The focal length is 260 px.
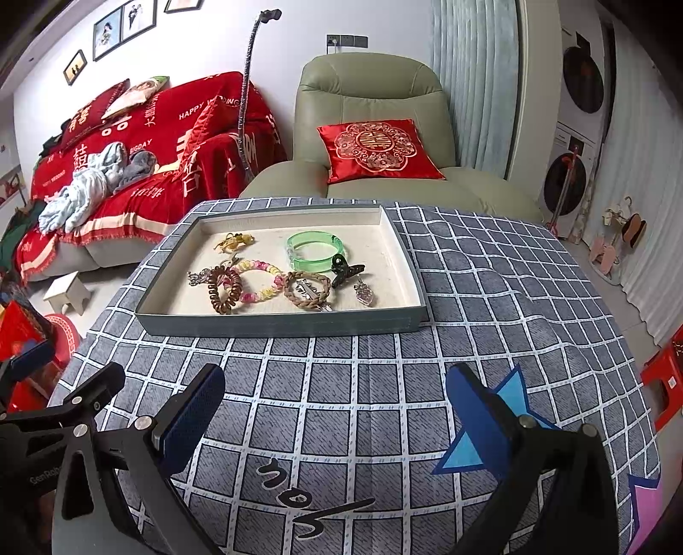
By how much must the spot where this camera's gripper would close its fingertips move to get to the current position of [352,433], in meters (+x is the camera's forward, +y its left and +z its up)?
(0.043, -0.012, -0.067)

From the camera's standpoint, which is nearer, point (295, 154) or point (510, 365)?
point (510, 365)

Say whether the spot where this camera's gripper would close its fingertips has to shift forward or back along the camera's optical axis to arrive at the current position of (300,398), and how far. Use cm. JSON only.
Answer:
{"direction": "forward", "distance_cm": 6.6}

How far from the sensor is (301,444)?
0.545ft

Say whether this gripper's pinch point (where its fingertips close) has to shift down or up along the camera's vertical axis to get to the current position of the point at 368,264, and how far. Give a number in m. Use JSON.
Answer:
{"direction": "up", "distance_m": 0.070}

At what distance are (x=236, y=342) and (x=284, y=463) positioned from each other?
122 mm

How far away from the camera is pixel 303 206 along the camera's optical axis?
37.3cm

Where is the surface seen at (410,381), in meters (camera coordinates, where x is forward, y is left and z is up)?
(0.203, -0.063, -0.075)

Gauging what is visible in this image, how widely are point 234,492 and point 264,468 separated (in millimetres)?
31

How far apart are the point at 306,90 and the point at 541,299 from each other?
1.251 metres

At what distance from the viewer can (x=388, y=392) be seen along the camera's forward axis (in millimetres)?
197

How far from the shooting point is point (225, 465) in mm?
149

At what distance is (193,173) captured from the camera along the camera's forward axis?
751 millimetres

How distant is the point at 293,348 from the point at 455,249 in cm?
26.4

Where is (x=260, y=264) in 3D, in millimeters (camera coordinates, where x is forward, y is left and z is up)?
(304, 89, 32)

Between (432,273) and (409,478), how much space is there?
23.3 centimetres

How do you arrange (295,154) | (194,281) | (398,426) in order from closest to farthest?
(398,426), (194,281), (295,154)

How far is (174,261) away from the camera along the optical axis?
0.975 ft

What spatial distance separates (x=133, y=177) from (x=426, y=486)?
5.362 feet

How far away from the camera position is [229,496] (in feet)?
0.431

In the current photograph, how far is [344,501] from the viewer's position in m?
0.134

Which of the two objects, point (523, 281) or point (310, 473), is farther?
point (523, 281)

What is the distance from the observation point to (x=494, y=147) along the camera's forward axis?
86.9cm

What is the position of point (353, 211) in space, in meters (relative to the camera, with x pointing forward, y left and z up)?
(0.375, -0.028, 0.117)

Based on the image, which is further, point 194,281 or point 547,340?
point 194,281

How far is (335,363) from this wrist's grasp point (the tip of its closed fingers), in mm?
93

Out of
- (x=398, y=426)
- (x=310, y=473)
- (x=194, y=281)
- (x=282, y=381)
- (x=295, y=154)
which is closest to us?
(x=310, y=473)
